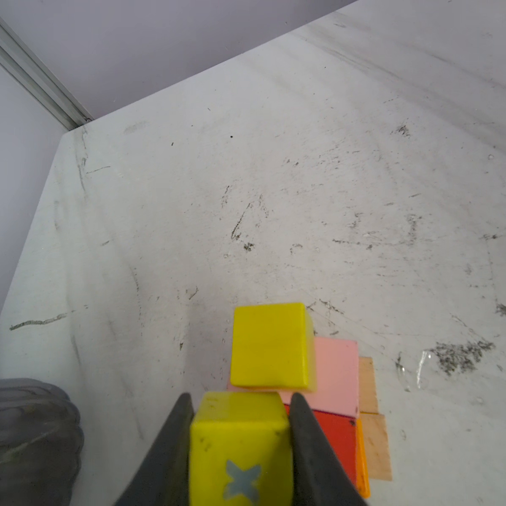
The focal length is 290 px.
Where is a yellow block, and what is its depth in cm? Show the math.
Location: (240, 442)
Edge pixels: (189, 448), (292, 448)
Span in pixels = 292 - 189 = 103 px
Physical span ≈ 2.7 cm
Depth = focal length · physical span / span in pixels = 290 · 2.7 / 103 = 7.6 cm
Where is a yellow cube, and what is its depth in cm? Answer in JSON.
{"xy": [270, 346], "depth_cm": 11.0}
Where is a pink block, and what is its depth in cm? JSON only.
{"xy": [337, 376], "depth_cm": 12.5}
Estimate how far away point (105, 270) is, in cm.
26.7
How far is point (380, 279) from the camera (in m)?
0.179
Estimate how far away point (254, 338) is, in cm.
11.3
